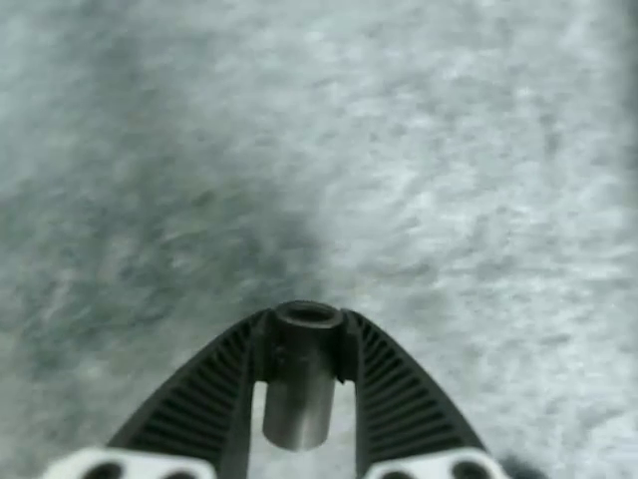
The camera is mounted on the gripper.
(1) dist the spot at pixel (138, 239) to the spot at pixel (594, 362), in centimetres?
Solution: 14.8 centimetres.
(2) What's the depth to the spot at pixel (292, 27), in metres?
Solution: 0.133 metres.
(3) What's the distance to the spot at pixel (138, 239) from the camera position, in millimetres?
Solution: 149 millimetres.
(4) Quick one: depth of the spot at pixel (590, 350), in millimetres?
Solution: 136 millimetres.
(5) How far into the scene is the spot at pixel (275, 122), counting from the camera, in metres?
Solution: 0.138 metres.
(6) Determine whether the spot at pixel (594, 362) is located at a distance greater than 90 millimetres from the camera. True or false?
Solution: True.
